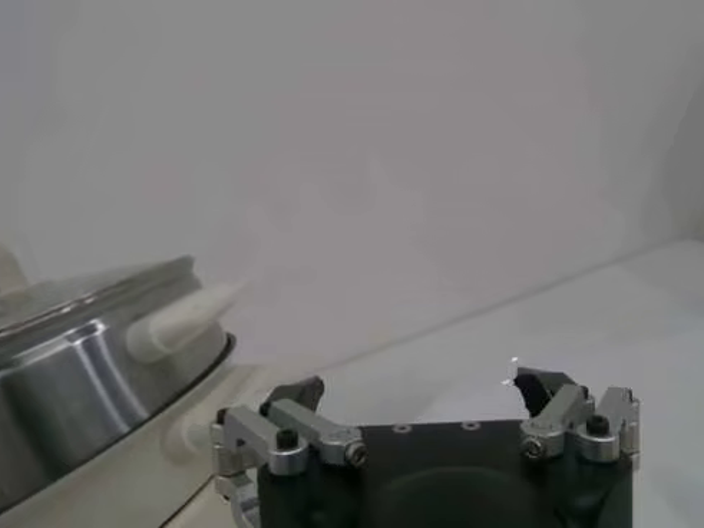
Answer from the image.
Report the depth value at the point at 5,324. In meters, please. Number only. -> 0.266
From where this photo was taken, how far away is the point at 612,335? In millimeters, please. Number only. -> 426
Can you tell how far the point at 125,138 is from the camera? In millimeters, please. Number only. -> 629
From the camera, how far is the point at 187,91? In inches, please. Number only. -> 23.7
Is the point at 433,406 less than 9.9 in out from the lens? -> No
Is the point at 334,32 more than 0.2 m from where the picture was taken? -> Yes
